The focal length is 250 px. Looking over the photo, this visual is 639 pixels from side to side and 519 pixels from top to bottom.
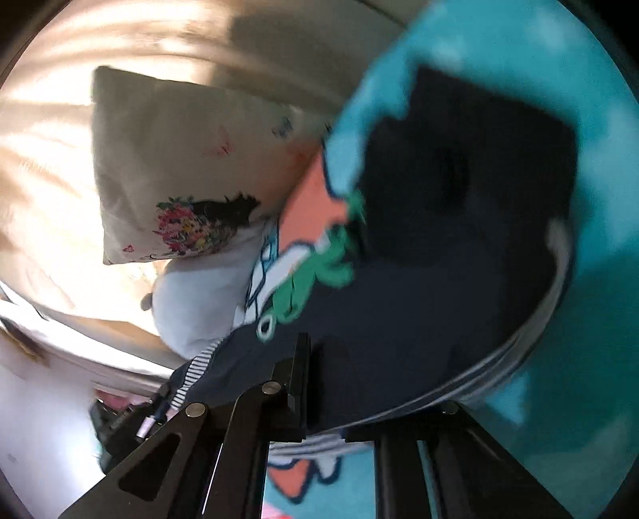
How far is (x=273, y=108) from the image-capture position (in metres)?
0.24

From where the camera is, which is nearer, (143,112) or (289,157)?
(143,112)

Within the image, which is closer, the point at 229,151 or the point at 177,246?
the point at 229,151

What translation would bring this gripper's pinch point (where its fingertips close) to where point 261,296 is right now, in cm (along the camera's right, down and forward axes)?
(-8.1, -0.4, 22.0)

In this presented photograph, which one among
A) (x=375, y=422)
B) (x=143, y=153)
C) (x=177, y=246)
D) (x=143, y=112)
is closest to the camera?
(x=375, y=422)

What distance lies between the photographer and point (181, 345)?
1.652 ft

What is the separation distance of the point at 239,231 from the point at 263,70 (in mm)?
247

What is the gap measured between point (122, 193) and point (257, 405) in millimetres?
323

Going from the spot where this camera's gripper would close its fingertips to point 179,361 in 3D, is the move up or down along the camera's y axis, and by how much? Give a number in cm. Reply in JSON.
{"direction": "down", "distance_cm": 21.2}

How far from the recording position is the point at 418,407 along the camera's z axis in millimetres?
65

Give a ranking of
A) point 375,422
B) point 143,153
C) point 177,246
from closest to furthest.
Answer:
point 375,422 < point 143,153 < point 177,246

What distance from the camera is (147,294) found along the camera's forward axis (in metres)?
0.48

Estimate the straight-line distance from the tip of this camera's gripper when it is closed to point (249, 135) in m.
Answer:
0.24

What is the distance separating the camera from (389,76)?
177 mm

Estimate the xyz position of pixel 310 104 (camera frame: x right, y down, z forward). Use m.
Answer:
(-0.007, -0.217, 0.260)

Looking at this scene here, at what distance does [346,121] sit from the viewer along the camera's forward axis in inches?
9.25

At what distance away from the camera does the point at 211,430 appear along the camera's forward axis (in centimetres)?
6.4

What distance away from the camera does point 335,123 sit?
264 millimetres

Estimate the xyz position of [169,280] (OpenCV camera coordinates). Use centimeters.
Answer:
(-28.1, 1.2, 41.3)

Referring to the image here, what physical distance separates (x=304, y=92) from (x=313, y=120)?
0.04m

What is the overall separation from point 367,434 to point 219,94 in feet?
1.01

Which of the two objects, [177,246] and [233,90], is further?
[177,246]

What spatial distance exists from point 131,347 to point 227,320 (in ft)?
1.25

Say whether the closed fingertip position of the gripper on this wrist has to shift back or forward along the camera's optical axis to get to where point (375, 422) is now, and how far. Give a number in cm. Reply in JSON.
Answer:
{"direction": "back", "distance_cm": 6.3}

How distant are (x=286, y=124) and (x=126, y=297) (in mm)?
559

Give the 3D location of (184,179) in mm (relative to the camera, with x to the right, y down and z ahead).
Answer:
(-157, -113, 246)

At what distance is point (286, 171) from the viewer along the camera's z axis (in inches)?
11.75
